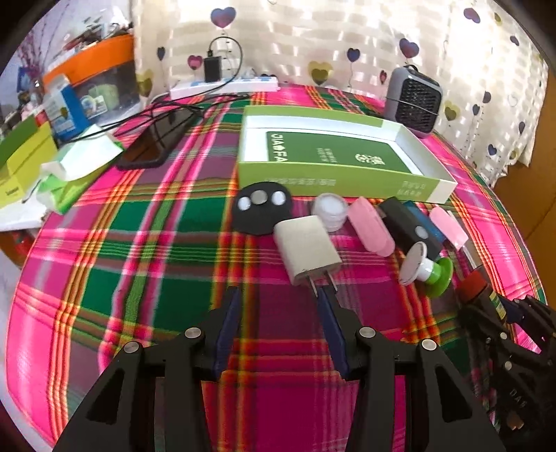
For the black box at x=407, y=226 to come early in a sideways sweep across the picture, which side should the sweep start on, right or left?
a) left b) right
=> b) right
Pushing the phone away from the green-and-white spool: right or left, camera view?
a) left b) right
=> a) left
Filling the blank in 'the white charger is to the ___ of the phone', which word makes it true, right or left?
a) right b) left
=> a) right
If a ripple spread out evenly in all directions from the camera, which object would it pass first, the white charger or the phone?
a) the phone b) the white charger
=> b) the white charger
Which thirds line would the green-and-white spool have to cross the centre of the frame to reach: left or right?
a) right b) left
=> b) left
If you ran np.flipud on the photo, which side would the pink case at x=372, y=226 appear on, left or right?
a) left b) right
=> b) right
